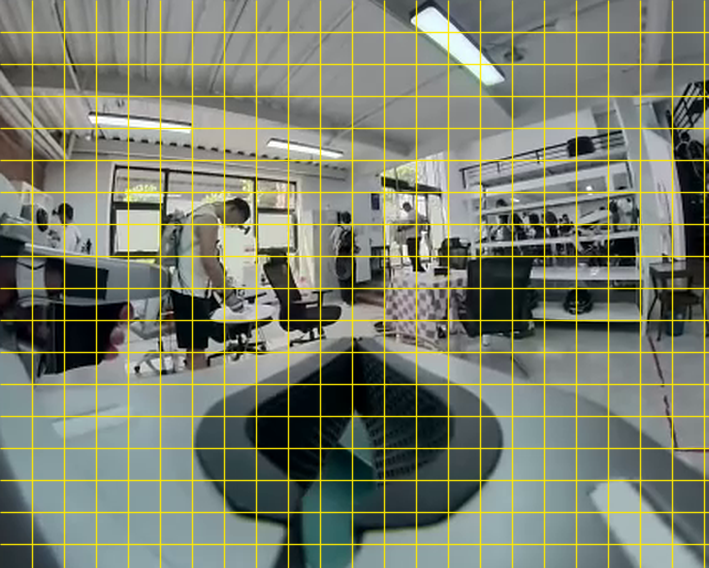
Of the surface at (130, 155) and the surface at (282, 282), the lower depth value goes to the surface at (282, 282).
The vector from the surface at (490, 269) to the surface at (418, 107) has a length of 2.38 metres.
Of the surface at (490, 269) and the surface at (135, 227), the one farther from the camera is the surface at (135, 227).
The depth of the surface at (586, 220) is 1.99 metres.
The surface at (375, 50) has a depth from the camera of 1.63 metres.
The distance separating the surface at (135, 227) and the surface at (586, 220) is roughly 6.43 metres.
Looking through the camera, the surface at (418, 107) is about 2.63 metres away.
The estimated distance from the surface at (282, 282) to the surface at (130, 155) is 3.58 metres.
